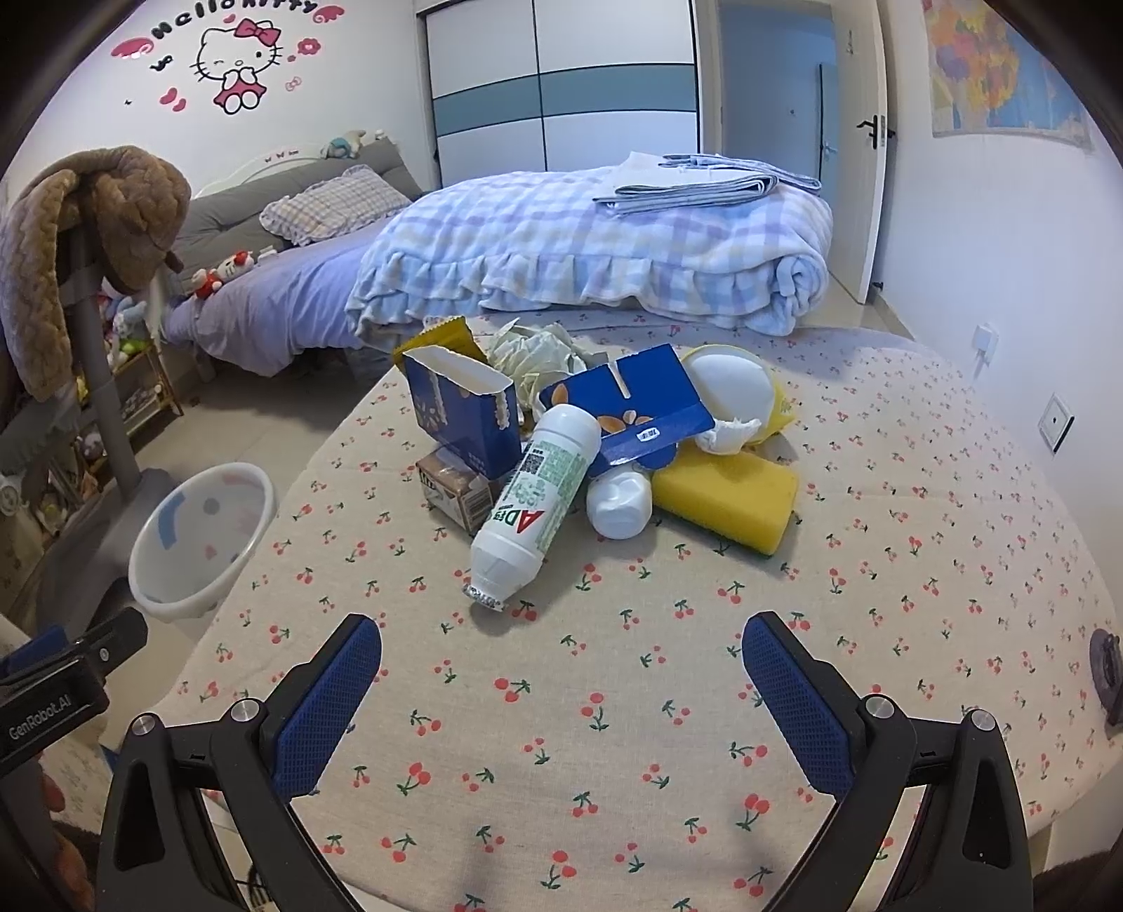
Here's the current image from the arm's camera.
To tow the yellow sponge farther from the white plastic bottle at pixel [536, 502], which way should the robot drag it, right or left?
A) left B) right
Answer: B)
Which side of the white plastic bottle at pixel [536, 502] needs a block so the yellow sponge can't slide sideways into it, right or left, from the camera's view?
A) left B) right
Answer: B)
